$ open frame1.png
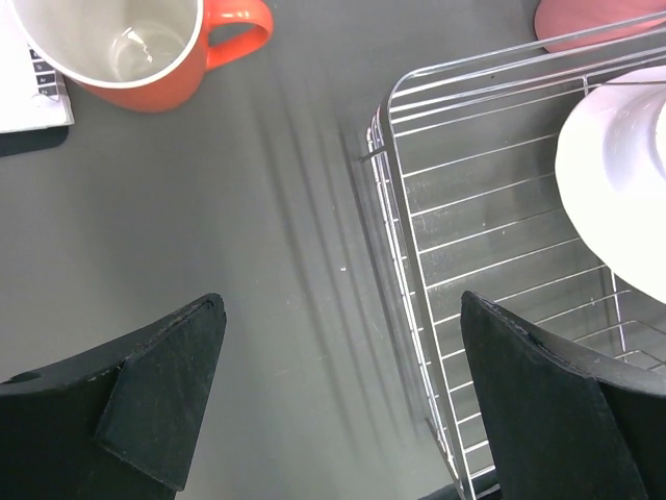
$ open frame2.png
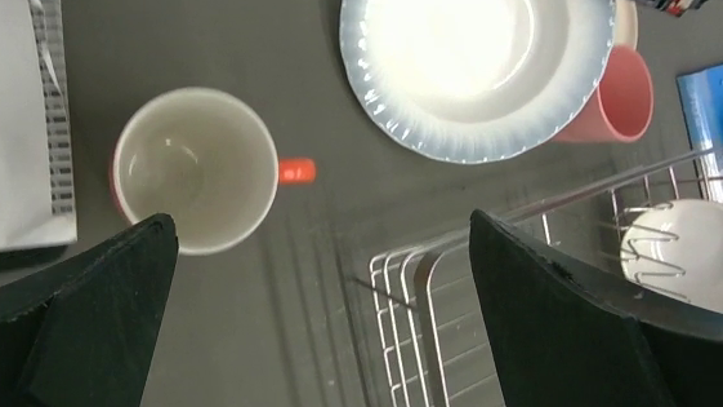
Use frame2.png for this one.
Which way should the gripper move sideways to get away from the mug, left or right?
right
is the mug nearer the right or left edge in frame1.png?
left
